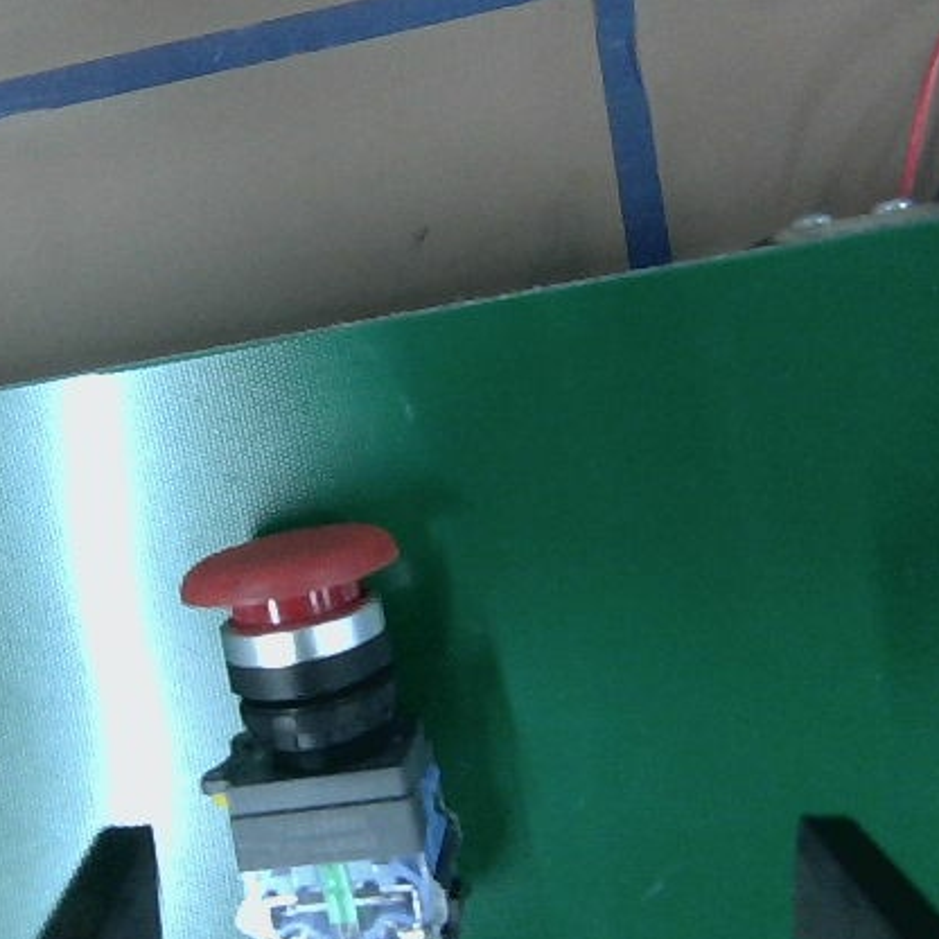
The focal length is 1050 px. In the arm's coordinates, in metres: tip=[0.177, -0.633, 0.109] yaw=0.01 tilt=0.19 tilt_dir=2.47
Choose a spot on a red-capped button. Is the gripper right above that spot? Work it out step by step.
Red-capped button: pixel (290, 578)
Where the gripper would land: (488, 762)
Offset right in the image ≈ -0.032 m
Offset up in the image ≈ 0.038 m
Image right, in the arm's axes = (cos(yaw), sin(yaw)) = (cos(0.01), sin(0.01)) = (1.000, 0.010)
Image up, in the arm's axes = (-sin(yaw), cos(yaw)) = (-0.010, 1.000)
Move = offset right × image right + offset up × image up = -0.032 × (1.000, 0.010) + 0.038 × (-0.010, 1.000) = (-0.032, 0.038) m
Target = tip + move = (0.177, -0.633) + (-0.032, 0.038) = (0.145, -0.595) m
Length of the move = √((-0.032)² + 0.038²) = 0.050 m
Lined up (within 0.02 m)? 0.050 ≥ 0.02, so no
